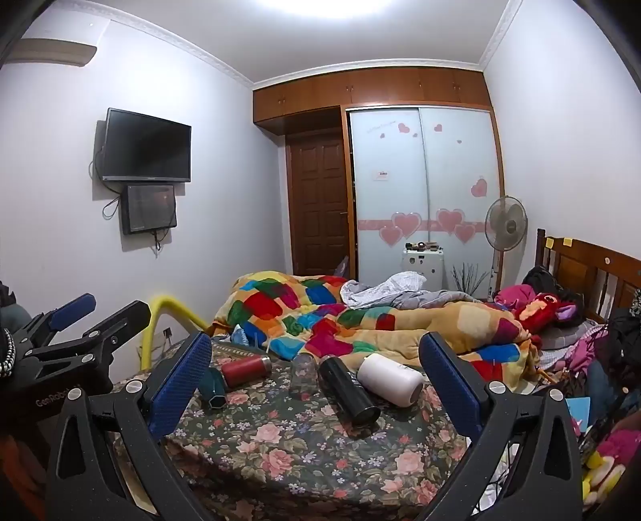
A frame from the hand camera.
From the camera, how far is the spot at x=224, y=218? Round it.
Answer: 213 cm or so.
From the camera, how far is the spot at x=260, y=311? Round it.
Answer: 104 cm or so.
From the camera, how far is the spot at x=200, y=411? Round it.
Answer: 46 cm or so.
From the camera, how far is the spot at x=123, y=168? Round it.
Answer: 104 cm or so.
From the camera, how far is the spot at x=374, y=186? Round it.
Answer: 226 cm or so.
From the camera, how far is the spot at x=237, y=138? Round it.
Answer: 224 cm or so.
